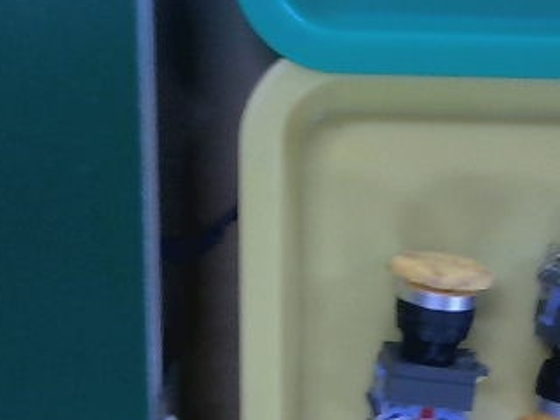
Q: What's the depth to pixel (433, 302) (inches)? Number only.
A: 11.2
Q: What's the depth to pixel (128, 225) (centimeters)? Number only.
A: 23.8
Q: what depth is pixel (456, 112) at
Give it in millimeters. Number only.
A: 304
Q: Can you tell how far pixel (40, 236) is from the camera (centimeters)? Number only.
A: 23.8
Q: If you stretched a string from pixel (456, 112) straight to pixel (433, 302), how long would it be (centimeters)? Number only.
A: 7.4
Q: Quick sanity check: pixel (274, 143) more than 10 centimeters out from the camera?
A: yes
